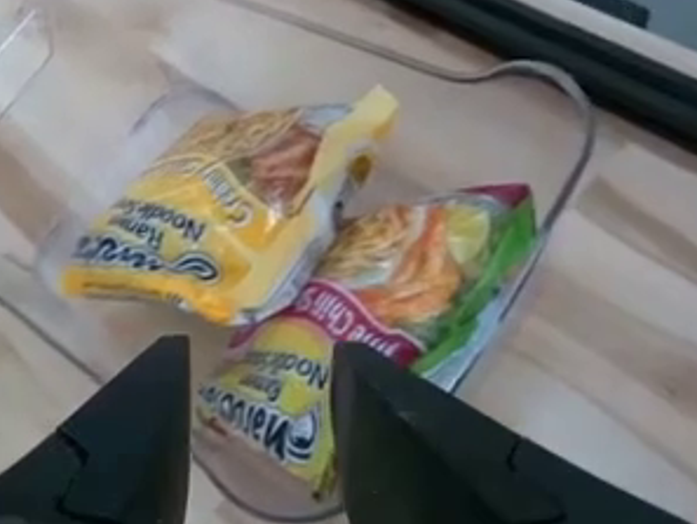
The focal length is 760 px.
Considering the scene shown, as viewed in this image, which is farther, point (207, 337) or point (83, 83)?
point (83, 83)

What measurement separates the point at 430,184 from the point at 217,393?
147mm

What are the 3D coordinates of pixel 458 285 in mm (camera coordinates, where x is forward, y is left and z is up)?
(245, -32, -7)

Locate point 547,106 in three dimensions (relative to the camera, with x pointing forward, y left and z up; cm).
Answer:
(37.8, -9.0, 7.3)

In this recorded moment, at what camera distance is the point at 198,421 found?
1.126ft

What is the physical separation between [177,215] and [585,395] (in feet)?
0.572

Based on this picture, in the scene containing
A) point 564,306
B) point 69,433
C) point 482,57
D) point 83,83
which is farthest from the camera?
point 83,83

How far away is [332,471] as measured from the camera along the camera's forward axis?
225 mm

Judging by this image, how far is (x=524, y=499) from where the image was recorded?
0.217 feet

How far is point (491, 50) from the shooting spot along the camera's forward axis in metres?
0.394

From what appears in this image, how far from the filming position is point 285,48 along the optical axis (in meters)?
0.423

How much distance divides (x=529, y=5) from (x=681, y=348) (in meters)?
0.174

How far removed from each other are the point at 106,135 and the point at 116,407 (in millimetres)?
375

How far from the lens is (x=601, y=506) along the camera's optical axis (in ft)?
0.217

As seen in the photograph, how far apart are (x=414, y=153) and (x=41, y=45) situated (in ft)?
0.851

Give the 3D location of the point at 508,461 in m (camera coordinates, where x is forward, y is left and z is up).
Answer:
(0.073, -0.014, -0.018)

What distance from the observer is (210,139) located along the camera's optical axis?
1.072 feet

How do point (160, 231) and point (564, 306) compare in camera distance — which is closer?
point (160, 231)

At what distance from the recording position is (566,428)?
317 millimetres

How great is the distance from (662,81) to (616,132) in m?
0.028

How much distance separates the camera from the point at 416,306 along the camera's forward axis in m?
0.244

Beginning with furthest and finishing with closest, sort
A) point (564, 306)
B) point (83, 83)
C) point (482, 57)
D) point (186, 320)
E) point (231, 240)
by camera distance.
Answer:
point (83, 83) → point (482, 57) → point (186, 320) → point (564, 306) → point (231, 240)

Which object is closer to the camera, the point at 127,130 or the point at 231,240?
the point at 231,240
